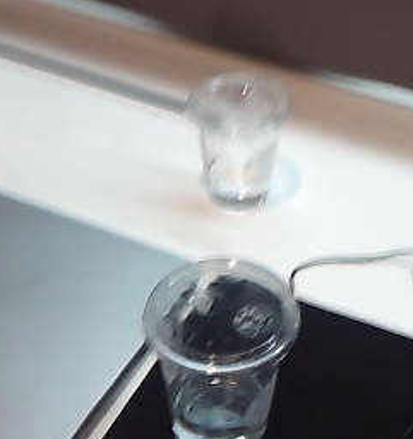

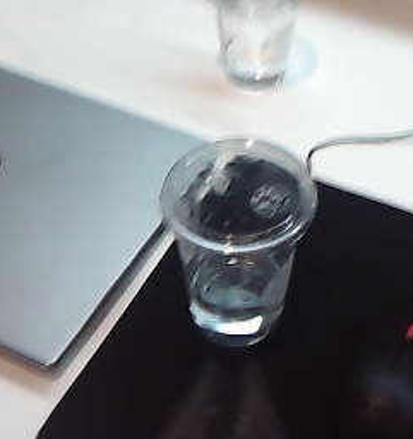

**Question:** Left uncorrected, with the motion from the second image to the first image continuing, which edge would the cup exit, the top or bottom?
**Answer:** Bottom

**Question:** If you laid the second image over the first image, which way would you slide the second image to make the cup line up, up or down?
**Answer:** Down

